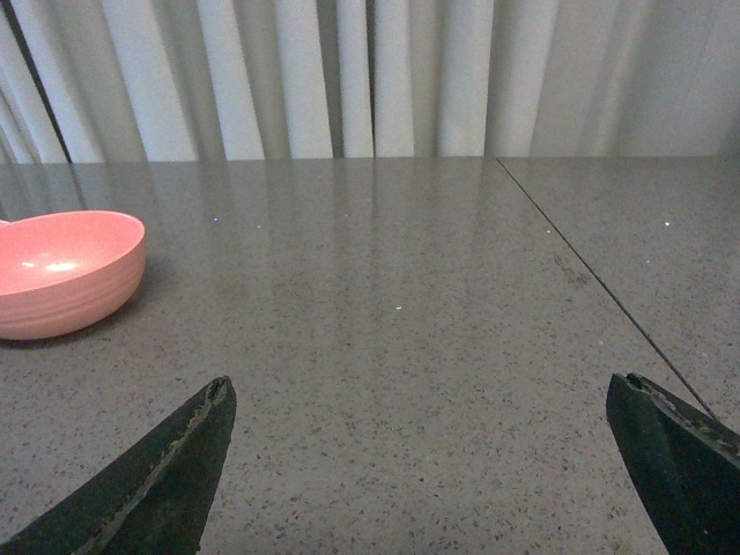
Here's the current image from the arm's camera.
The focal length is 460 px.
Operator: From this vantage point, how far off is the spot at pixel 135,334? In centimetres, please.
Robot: 31.9 cm
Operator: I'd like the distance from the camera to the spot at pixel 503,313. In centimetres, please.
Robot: 33.9 cm
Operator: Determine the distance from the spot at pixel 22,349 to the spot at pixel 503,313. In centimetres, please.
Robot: 33.2 cm
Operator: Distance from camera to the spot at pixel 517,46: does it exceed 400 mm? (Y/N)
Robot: Y
